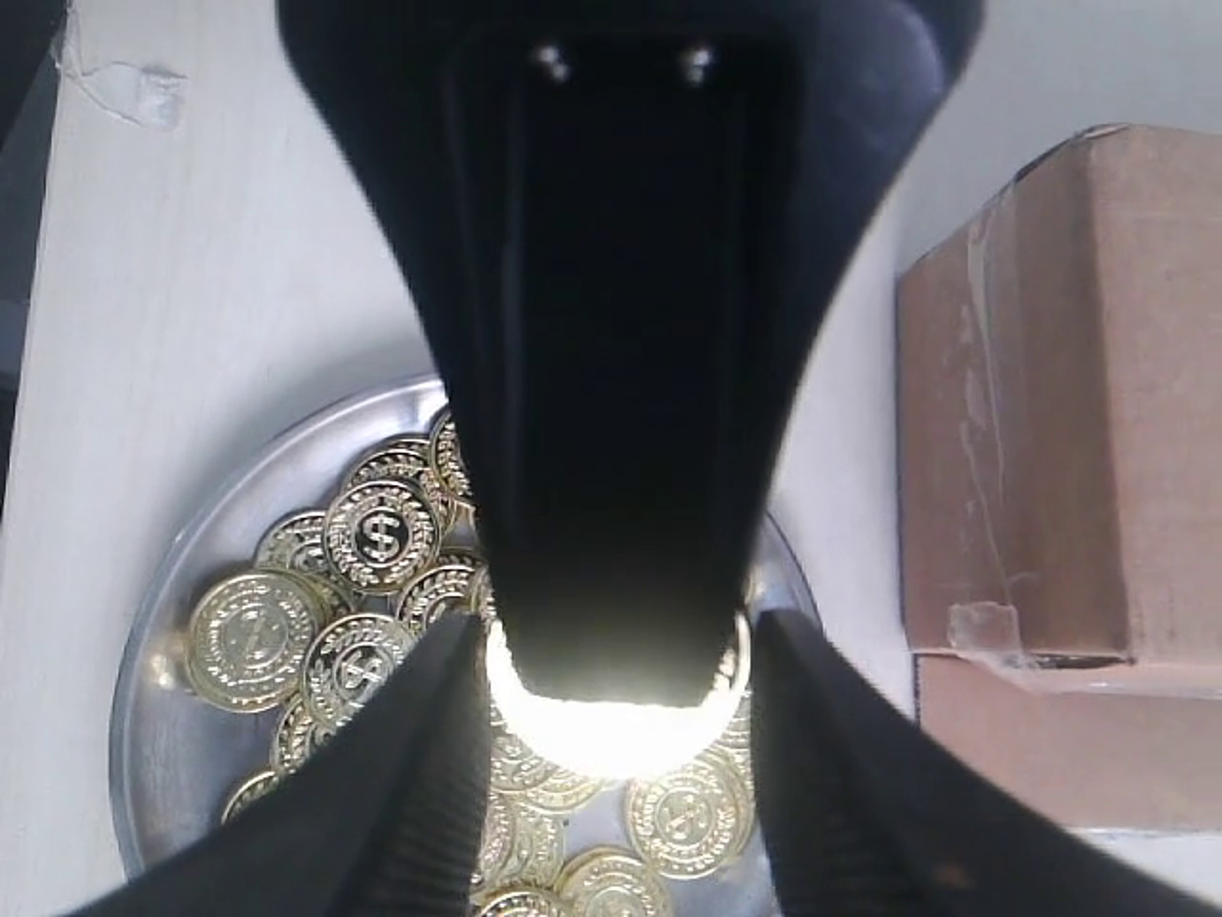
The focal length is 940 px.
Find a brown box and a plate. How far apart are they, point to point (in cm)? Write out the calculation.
Brown box: at (1070, 381), depth: about 24.0 cm
Plate: at (165, 652), depth: about 26.1 cm
Offset in the image plane: about 25.0 cm
Depth offset = 26.1 - 24.0 = 2.1 cm
Straight-line distance = sqrt(offset in the image plane^2 + depth offset^2) = sqrt(25.0^2 + 2.1^2) = 25.1 cm
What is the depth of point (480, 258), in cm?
7.5
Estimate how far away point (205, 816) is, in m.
0.26
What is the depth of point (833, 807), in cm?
8.3
